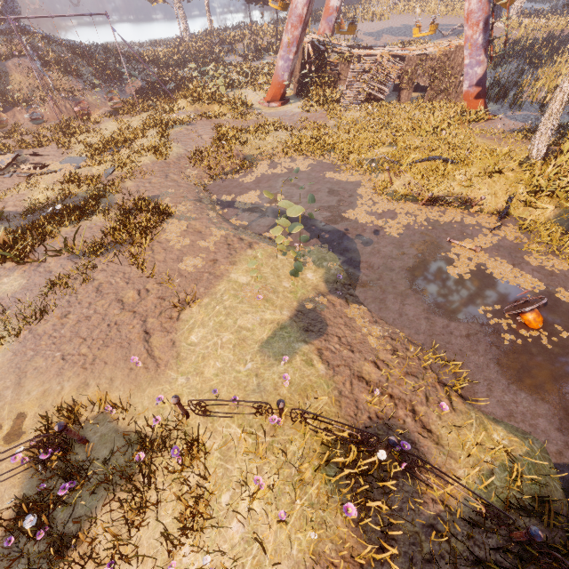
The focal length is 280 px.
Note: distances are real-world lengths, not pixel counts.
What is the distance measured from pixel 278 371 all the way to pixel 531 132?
68.1ft

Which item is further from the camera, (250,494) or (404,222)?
(404,222)

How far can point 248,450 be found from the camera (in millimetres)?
5270

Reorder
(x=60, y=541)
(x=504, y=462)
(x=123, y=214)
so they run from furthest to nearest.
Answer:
(x=123, y=214) → (x=504, y=462) → (x=60, y=541)

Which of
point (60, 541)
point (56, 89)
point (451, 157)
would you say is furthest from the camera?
point (56, 89)

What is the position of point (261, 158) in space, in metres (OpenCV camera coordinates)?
(-1.34, -7.41, 16.77)

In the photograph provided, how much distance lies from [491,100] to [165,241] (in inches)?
1058

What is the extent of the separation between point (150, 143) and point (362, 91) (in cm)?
1590

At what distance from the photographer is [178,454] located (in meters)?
5.13

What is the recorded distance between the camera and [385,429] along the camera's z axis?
19.9ft

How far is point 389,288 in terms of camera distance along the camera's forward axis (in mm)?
9133

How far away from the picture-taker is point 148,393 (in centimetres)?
638

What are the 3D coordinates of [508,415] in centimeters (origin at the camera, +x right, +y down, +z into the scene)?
(494, 290, 629)

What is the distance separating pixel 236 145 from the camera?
16.8 metres

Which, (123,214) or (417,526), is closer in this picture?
(417,526)

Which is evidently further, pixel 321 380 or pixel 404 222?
pixel 404 222

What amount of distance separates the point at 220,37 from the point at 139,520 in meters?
62.6

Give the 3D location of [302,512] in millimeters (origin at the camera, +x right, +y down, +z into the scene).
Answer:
(283, 3544, 4422)

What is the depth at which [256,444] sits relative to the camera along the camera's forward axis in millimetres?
5219

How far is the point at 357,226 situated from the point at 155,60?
128ft

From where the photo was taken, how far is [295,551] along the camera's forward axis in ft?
13.4

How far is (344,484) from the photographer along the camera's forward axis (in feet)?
16.0

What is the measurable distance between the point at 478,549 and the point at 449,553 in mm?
448
